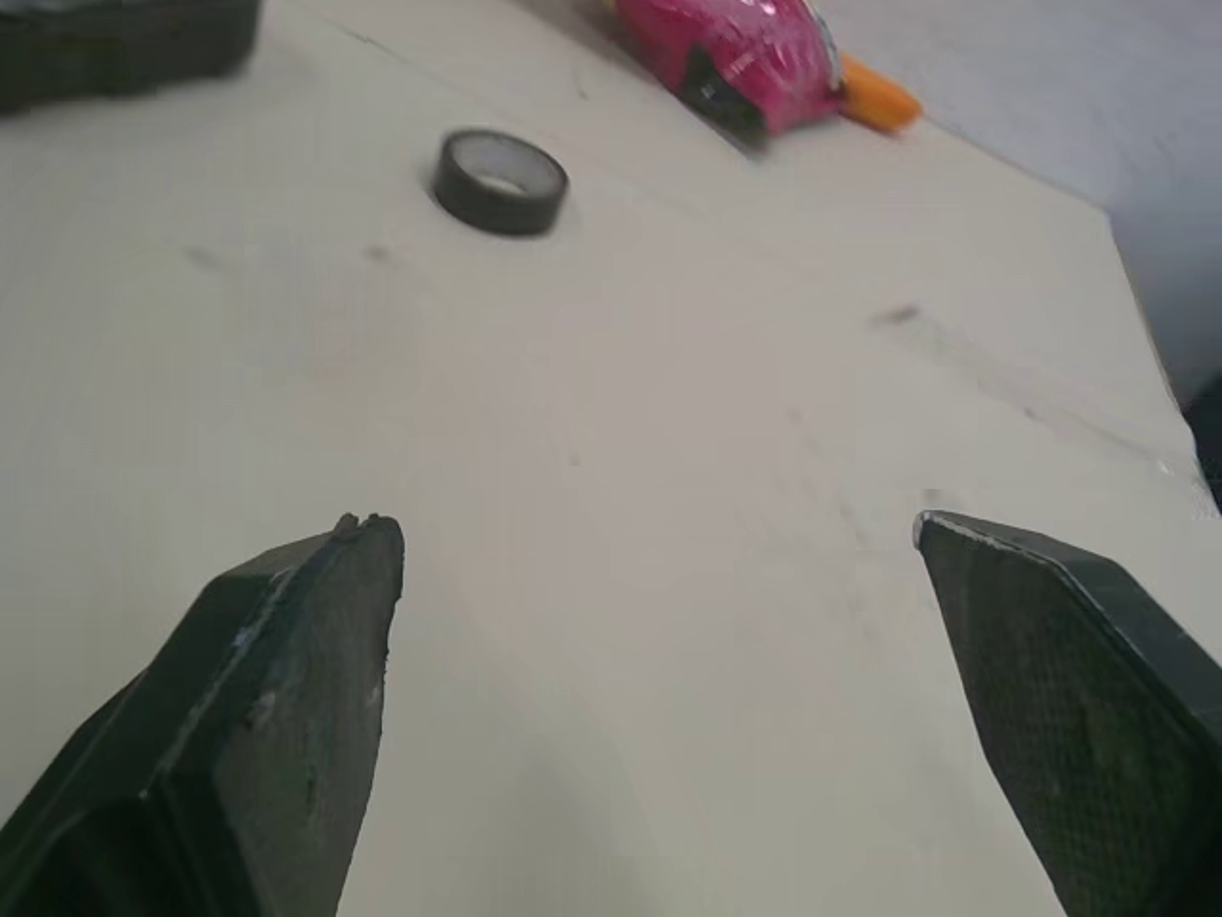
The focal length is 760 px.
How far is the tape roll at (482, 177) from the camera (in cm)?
28.2
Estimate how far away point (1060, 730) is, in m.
0.070
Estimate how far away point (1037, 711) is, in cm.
7.4
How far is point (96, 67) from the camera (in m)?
0.243
